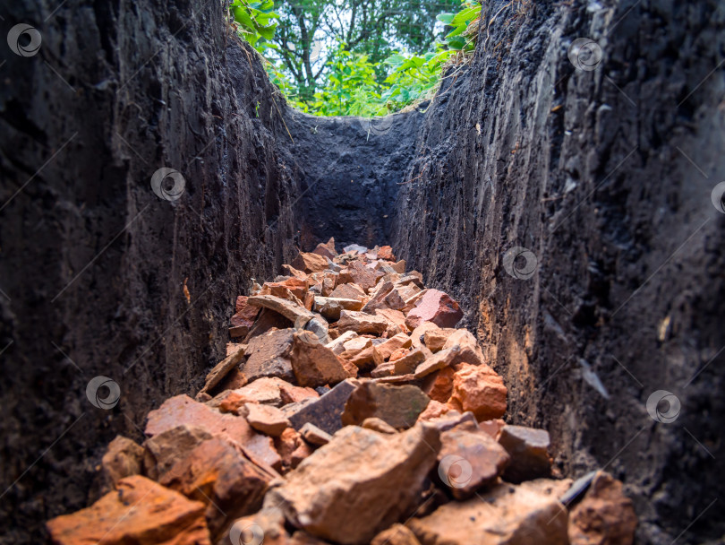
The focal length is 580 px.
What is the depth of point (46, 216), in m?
0.48
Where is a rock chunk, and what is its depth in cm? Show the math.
Position in the image: (213, 427)
Edge pixels: (156, 409), (279, 459)
Size in the image = √((279 - 156)² + (459 - 409)²) = 133 px
Physical size ≈ 13.0 cm
Distance from the camera = focal length · physical size / size in the image = 580 · 13.0 / 133 = 56.7 cm
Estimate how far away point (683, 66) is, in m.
0.46
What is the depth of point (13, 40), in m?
0.46
